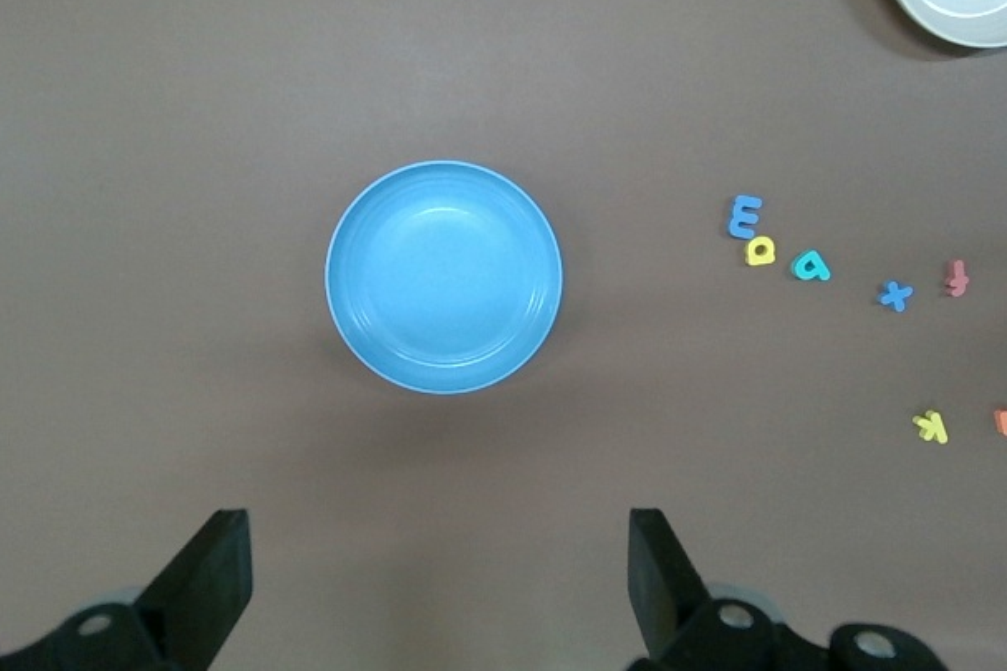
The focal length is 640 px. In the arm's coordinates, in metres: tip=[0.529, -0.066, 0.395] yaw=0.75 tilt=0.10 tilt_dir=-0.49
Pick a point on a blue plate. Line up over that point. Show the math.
Blue plate: at (441, 260)
Spot straight below the gripper: (454, 268)
Error right in the image ~ -0.012 m
Error up in the image ~ 0.007 m
Image right, in the arm's axes = (cos(yaw), sin(yaw)) = (cos(0.75), sin(0.75)) = (0.732, 0.682)
Image up, in the arm's axes = (-sin(yaw), cos(yaw)) = (-0.682, 0.732)
Move = error right * image right + error up * image up = -0.012 * (0.732, 0.682) + 0.007 * (-0.682, 0.732) = (-0.014, -0.003) m
New position = tip + move = (0.529, -0.066) + (-0.014, -0.003) = (0.515, -0.069) m
Distance to move = sqrt((-0.014)**2 + (-0.003)**2) = 0.014 m
Lined up before moving (within 0.02 m)? 0.014 < 0.02, so yes
